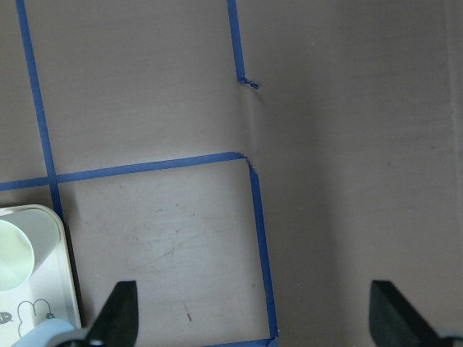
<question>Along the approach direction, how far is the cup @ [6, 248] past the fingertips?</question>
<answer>approx. 29.2 cm</answer>
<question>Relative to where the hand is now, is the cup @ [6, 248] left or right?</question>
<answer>left</answer>
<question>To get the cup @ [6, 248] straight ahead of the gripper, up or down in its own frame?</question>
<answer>down</answer>
